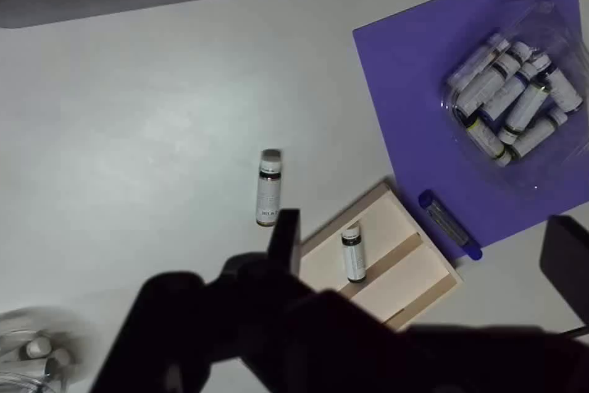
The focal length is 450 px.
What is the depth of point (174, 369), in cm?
8.2
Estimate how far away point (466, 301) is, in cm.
65.5
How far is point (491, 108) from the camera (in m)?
0.512
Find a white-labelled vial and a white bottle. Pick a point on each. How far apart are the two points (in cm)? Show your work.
White-labelled vial: at (270, 179), depth: about 50.0 cm
White bottle: at (483, 86), depth: about 49.1 cm
Difference across the image: about 25.3 cm
Depth difference = 50.0 - 49.1 = 0.9 cm
Straight-line distance = sqrt(difference across the image^2 + depth difference^2) = sqrt(25.3^2 + 0.9^2) = 25.3 cm
